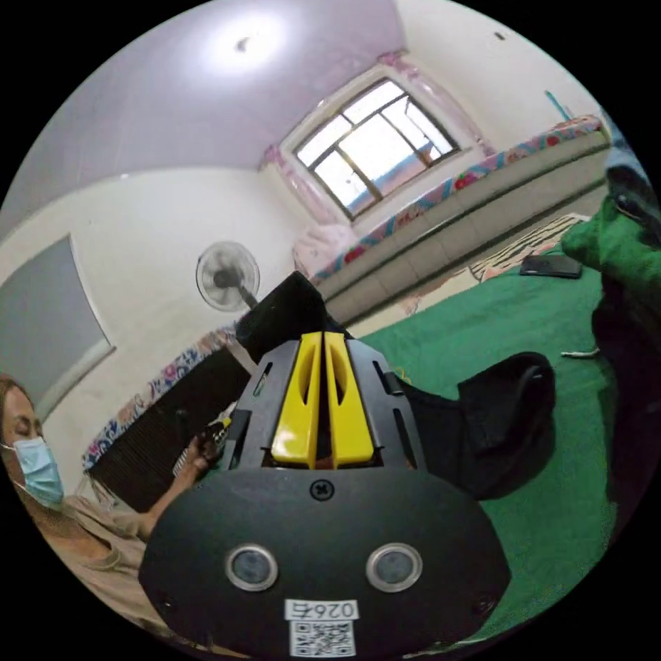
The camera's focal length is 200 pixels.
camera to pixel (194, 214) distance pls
~174.0 cm
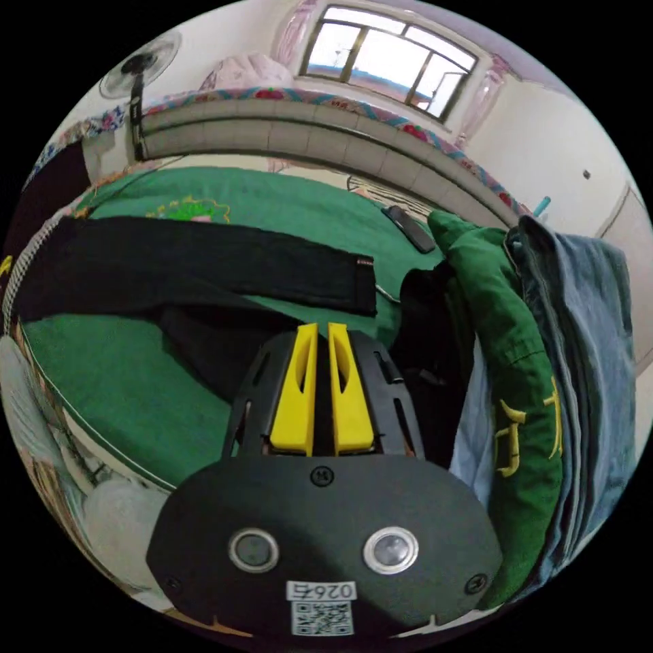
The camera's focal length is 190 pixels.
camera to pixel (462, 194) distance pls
~93.7 cm
